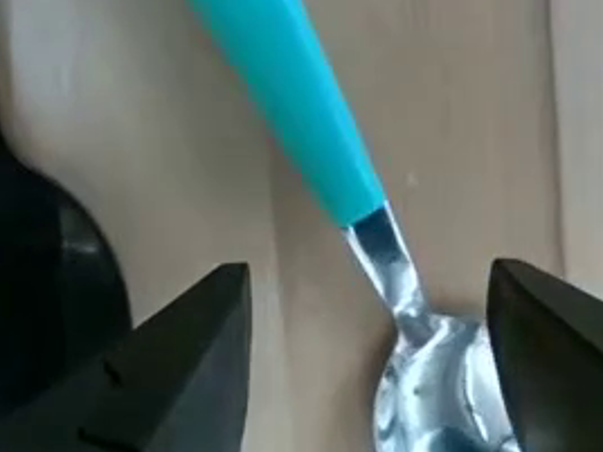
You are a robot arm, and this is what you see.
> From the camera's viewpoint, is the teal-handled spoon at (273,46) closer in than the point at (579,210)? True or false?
true
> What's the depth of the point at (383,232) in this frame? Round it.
Somewhere near 13 centimeters.
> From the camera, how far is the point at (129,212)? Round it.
About 13 centimeters.
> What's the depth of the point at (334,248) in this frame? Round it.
I'd estimate 13 centimeters.
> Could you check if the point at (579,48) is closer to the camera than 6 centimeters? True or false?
false
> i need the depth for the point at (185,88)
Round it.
Roughly 12 centimeters from the viewpoint.
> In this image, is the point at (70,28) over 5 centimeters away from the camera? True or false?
true
